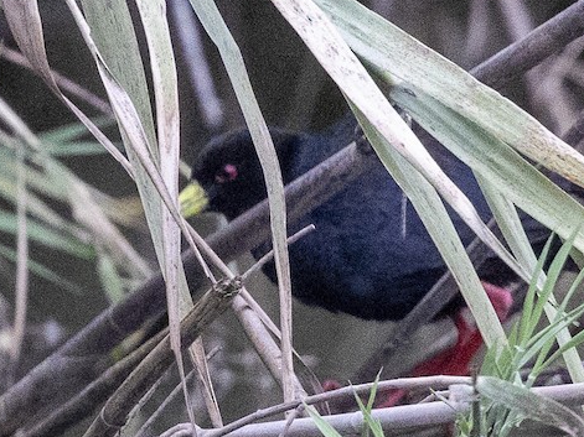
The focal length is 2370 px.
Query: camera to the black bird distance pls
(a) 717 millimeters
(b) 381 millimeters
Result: (a)
